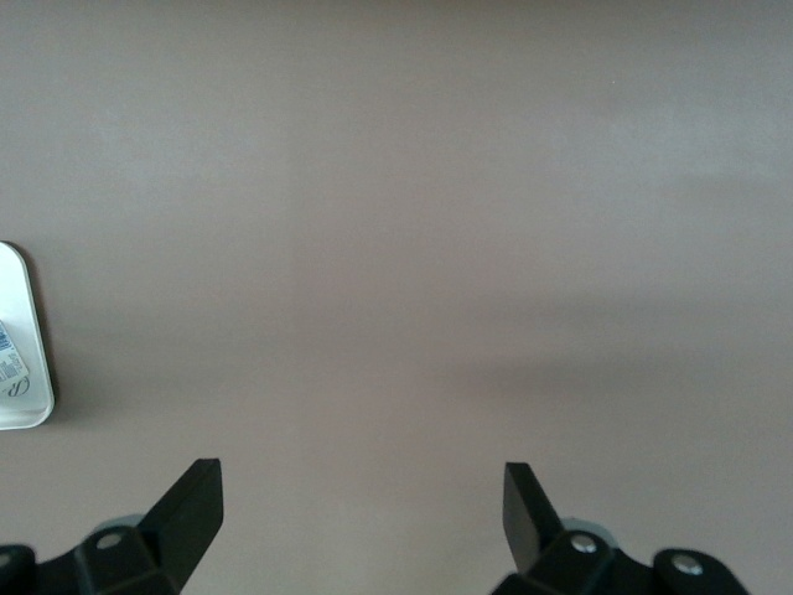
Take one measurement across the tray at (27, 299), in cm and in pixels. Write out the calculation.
Actual size: about 19.2 cm
Opposite edges: (27, 265), (27, 428)
Size in the image = 428 - 265 = 163 px
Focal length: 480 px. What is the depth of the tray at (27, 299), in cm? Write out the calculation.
Distance from the camera = focal length * actual size / size in the image = 480 * 19.2 / 163 = 56.5 cm
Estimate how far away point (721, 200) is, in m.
0.550
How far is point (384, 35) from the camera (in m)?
0.502
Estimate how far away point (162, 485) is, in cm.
59.1
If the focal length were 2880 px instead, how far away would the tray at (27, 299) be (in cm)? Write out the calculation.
Distance from the camera = focal length * actual size / size in the image = 2880 * 19.2 / 163 = 339.2 cm
